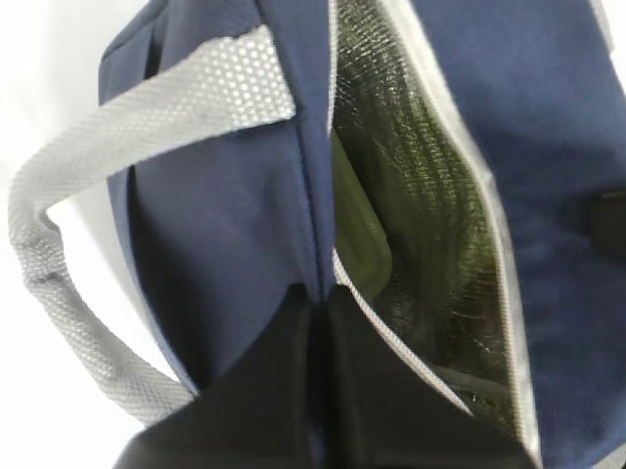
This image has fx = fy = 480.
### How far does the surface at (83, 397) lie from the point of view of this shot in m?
0.276 m

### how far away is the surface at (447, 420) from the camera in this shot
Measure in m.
0.064 m

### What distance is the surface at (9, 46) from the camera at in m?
0.283 m

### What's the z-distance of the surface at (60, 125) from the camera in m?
0.288 m

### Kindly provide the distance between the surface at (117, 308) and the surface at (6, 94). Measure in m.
0.139 m

